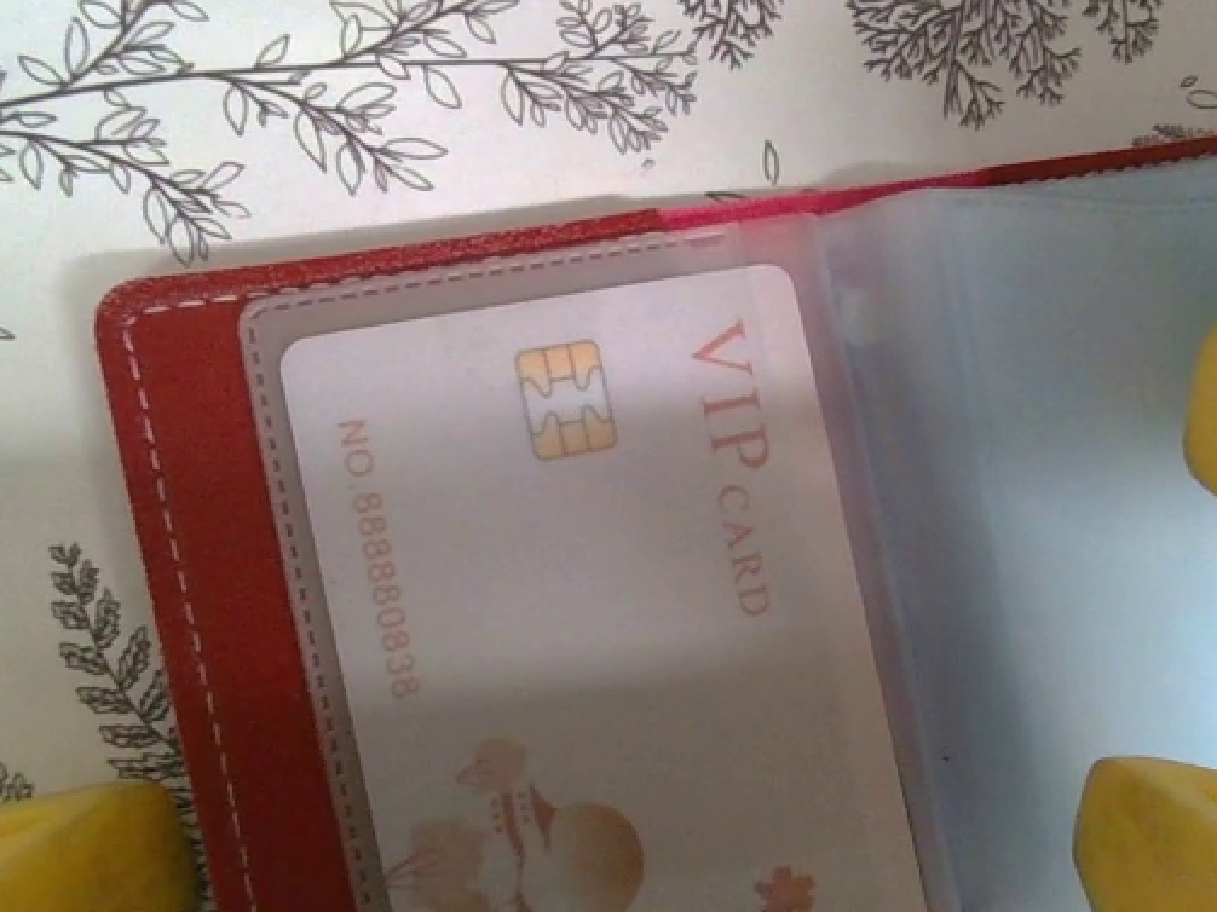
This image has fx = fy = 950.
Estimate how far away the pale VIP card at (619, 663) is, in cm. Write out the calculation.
Real span ~ 5.8 cm
Endpoints: (321, 720), (870, 617)
Apparent span = sqrt((870 - 321)**2 + (720 - 617)**2) = 559 px
Distance = focal length * real span / apparent span = 950 * 5.8 / 559 = 9.9 cm
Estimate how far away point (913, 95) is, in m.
0.117
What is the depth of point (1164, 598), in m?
0.104
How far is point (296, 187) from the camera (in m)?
0.099
